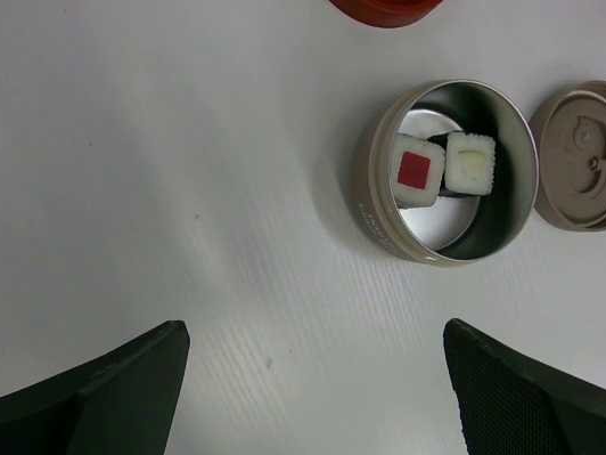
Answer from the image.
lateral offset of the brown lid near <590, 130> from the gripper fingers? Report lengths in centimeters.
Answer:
right 22.5 cm
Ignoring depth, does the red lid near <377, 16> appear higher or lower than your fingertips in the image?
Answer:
higher
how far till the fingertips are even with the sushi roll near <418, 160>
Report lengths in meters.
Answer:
0.155 m
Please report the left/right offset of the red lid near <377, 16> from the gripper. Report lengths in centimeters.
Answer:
right 4.1 cm
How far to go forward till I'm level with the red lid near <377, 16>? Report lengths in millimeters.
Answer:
229 mm
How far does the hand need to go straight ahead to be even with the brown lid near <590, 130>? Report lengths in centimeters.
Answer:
24.0 cm
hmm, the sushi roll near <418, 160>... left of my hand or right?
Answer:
right
